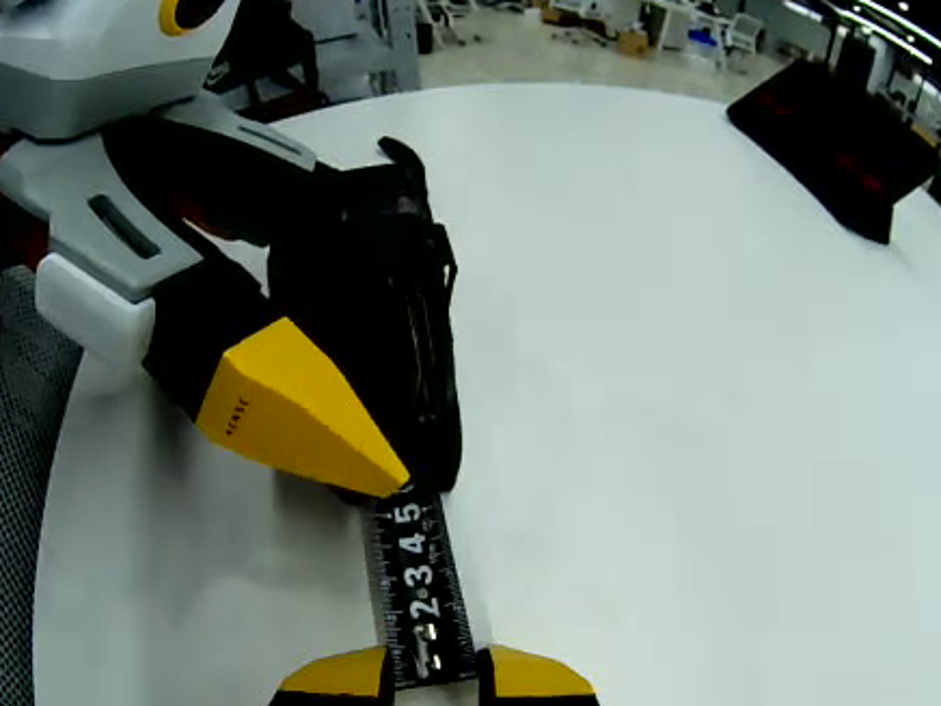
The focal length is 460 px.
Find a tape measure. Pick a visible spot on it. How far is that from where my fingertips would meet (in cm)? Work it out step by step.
Where the fingertips would meet: at (449, 628), depth ≈ 12.5 cm
Tape measure: at (415, 584), depth ≈ 11.6 cm
Forward = object depth − fingertip depth = 11.6 − 12.5 = -0.9 cm
Right of the fingertips ≈ -0.9 cm
Down from the fingertips ≈ -1.8 cm
Total distance = √(forward² + right² + down²) = √((-0.9)² + (-0.9)² + (-1.8)²) = 2.2 cm
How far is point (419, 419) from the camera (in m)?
0.126
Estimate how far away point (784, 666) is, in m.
0.104
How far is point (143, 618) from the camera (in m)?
0.130
